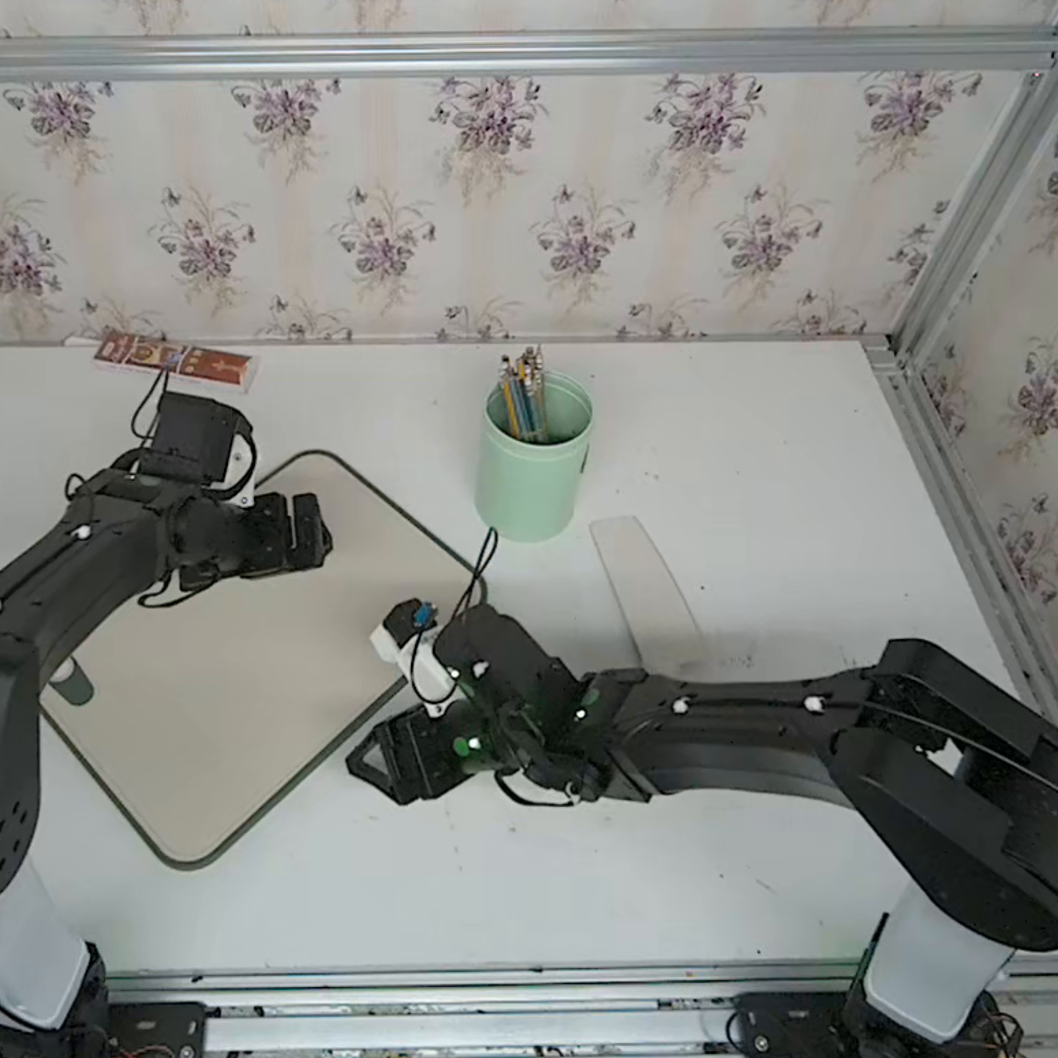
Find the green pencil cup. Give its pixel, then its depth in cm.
(527, 489), 101.6 cm
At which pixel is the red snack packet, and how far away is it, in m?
(118, 350), 1.205 m
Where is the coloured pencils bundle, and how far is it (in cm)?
(522, 382), 95.4 cm
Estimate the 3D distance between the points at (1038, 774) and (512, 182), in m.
0.809
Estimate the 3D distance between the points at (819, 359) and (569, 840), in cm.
70.3
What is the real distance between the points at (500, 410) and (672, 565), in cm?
24.9
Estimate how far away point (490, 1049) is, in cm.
76.5
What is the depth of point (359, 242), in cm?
117.4
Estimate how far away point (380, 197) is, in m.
1.135
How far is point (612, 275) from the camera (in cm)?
120.6
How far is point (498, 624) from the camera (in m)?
0.699
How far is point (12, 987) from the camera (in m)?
0.582
